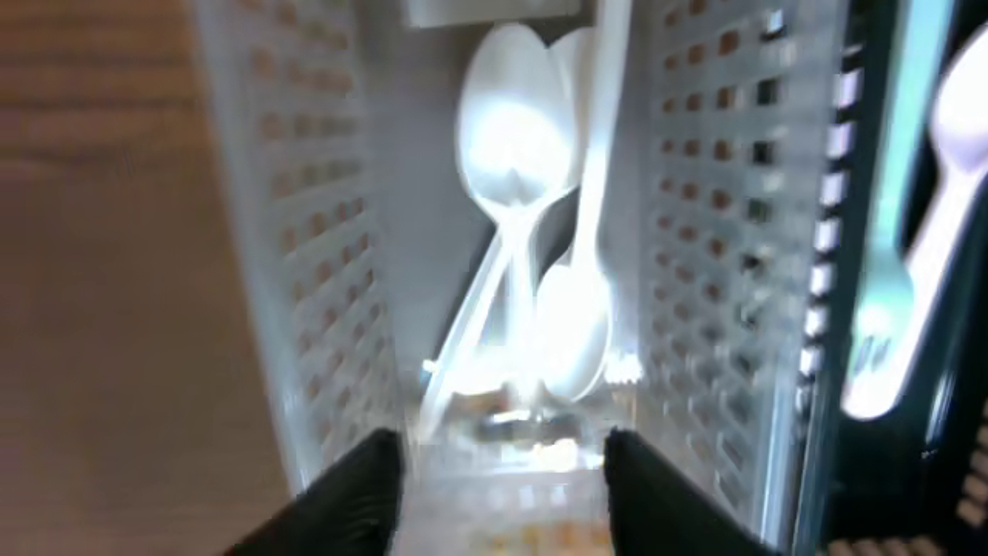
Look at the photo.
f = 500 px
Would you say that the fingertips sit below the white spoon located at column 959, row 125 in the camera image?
Yes.
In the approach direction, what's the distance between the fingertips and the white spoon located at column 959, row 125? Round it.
In the gripper's forward direction, the gap from the tips to the white spoon located at column 959, row 125 measures 11cm.
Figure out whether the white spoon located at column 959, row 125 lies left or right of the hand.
To line up with the white spoon located at column 959, row 125, the gripper must shift right.
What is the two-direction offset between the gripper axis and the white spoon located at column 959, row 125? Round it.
Aligning the claw with the white spoon located at column 959, row 125 in gripper coordinates takes 16cm to the right and 4cm up.
